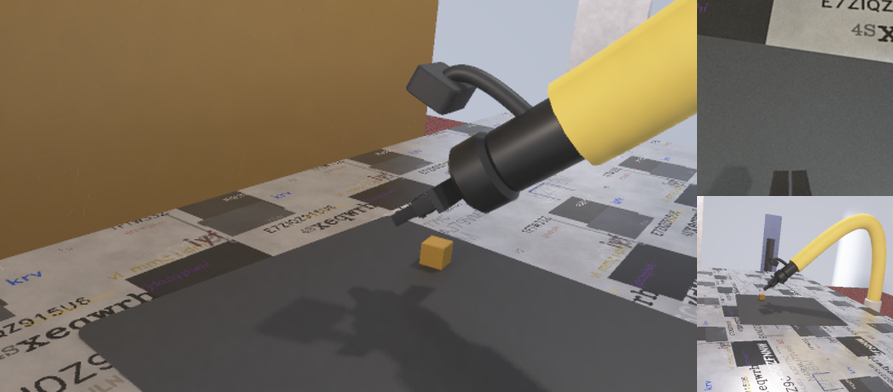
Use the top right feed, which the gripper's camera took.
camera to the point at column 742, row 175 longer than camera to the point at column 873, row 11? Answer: No
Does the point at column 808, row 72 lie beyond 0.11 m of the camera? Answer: Yes
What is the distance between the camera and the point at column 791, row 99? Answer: Roughly 0.194 m.
